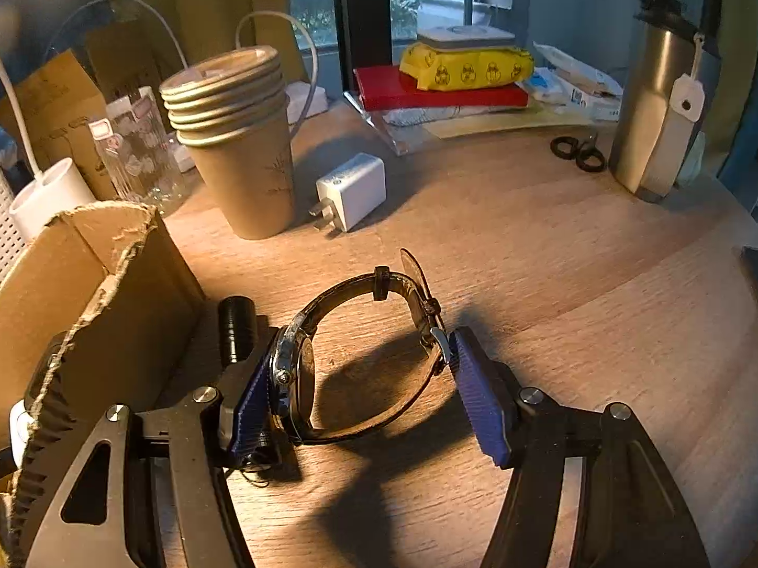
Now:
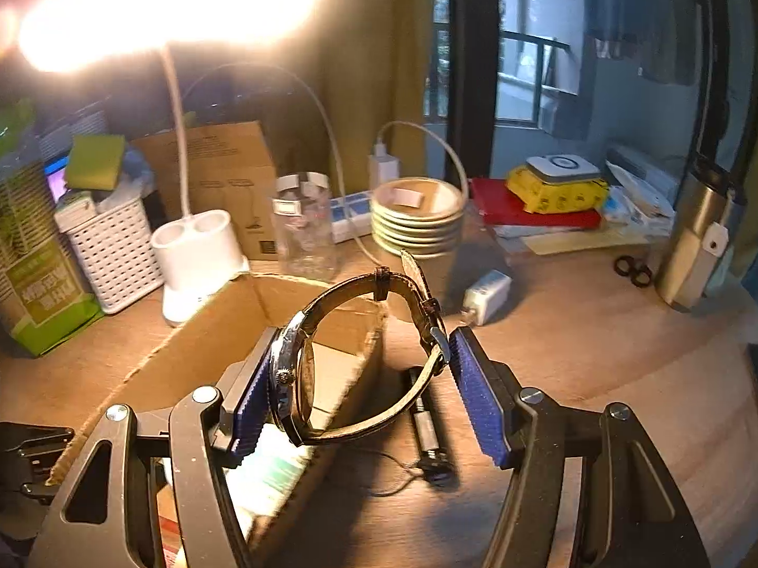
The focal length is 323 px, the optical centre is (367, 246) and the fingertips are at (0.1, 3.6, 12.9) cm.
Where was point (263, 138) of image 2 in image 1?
[83, 64]
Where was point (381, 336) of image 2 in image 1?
[158, 249]
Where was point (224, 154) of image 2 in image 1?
[58, 96]
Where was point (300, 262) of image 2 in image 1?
[151, 195]
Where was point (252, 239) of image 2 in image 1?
[105, 182]
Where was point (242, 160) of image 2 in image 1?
[73, 96]
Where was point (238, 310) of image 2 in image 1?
[61, 259]
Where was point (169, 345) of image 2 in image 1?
out of view
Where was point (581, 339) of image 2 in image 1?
[508, 240]
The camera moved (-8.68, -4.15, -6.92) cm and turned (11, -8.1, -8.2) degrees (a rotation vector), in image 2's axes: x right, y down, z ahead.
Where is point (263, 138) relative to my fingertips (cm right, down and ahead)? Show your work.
Same point in image 1: (83, 64)
Lens distortion: too large to triangulate
Estimated depth ≈ 27.5 cm
Right of the camera ≈ -9.6 cm
Down from the camera ≈ -9.9 cm
From the fingertips = (right, down, depth) - fingertips = (-9.6, -9.9, 27.5) - (0.1, 3.6, 12.9) = (-9.7, -13.5, 14.6) cm
Between the fingers? no
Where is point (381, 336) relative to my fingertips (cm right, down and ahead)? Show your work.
Same point in image 1: (158, 249)
Lens distortion: too large to triangulate
Estimated depth ≈ 19.9 cm
Right of the camera ≈ 0.9 cm
Down from the camera ≈ 5.7 cm
From the fingertips = (right, down, depth) - fingertips = (0.9, 5.7, 19.9) - (0.1, 3.6, 12.9) = (0.8, 2.1, 7.0) cm
Between the fingers? no
